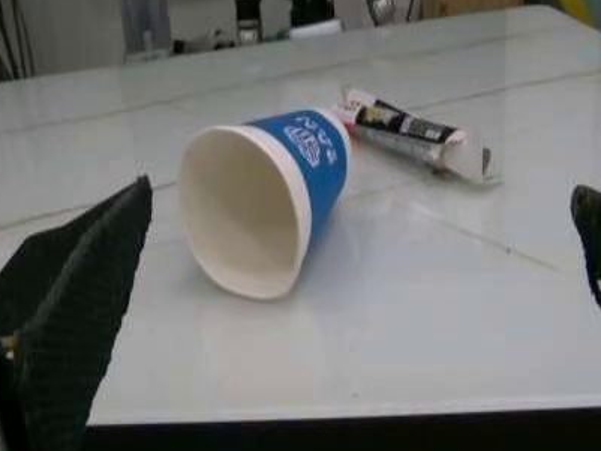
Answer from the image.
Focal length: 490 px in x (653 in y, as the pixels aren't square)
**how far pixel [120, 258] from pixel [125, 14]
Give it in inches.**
about 86.1 in

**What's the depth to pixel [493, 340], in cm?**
about 24.6 cm

